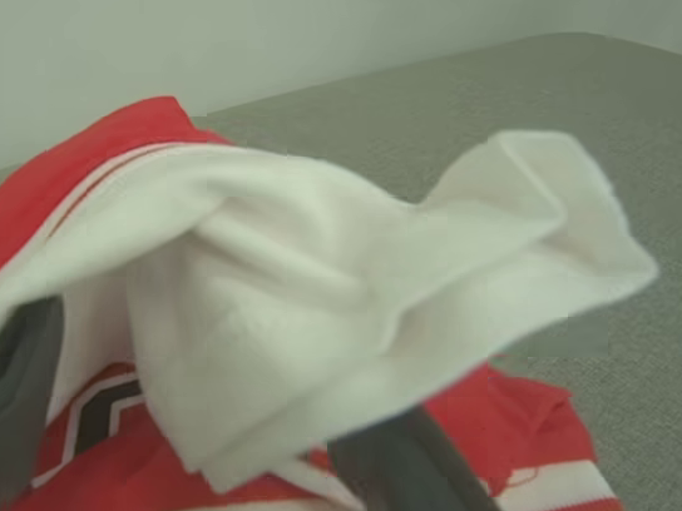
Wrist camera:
> Depth reading at point column 245, row 59 (metres)?
0.508
> What's the distance between point column 176, row 31 and point column 45, row 53 (metres)?
0.099
> I'd like to know the distance between point column 65, row 48 and point column 672, row 208. Measure in metres.
0.387
> Point column 623, row 391 and point column 118, row 33: distance (metres)?
0.366
